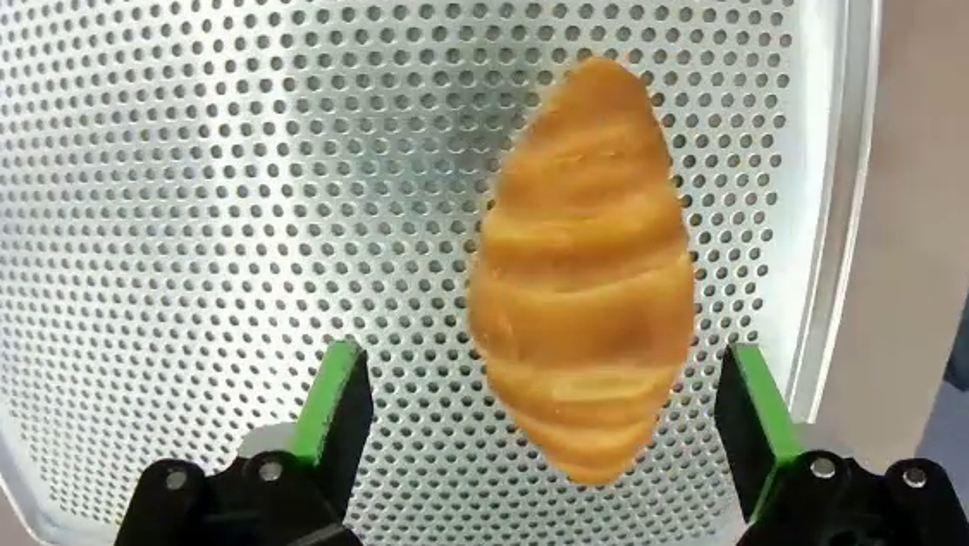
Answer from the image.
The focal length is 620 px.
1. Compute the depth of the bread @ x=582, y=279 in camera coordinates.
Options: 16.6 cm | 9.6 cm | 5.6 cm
16.6 cm
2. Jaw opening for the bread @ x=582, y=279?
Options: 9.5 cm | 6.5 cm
6.5 cm
